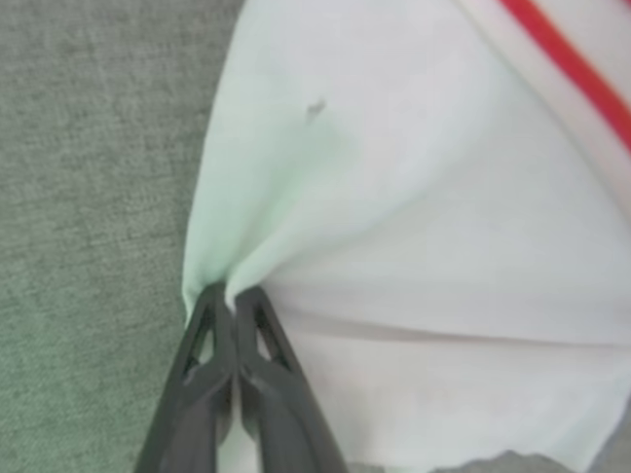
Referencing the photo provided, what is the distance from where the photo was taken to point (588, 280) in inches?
4.17

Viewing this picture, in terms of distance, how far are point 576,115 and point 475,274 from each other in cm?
3.5

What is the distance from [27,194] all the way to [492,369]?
9.9cm

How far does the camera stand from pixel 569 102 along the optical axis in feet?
0.312

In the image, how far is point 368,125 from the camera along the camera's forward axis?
0.084 meters

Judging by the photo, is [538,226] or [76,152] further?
[538,226]

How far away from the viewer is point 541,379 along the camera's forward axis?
11.2 cm

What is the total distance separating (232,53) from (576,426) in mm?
111

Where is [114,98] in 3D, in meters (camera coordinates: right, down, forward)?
(-0.033, -0.023, 0.076)

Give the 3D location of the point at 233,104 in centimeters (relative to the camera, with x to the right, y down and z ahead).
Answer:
(-1.4, -2.2, 7.9)

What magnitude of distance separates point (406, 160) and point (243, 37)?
35 millimetres

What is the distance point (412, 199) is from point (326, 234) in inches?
0.68

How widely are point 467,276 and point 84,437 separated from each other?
84 mm

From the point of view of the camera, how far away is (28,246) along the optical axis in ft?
0.262

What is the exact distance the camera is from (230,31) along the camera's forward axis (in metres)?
0.076

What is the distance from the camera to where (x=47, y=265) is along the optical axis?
0.081m

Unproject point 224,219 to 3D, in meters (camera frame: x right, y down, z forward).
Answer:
(-0.016, -0.003, 0.084)

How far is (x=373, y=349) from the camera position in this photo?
102 mm

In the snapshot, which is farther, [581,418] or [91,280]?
[581,418]

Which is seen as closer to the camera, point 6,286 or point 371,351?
point 6,286

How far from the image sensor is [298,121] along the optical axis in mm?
81
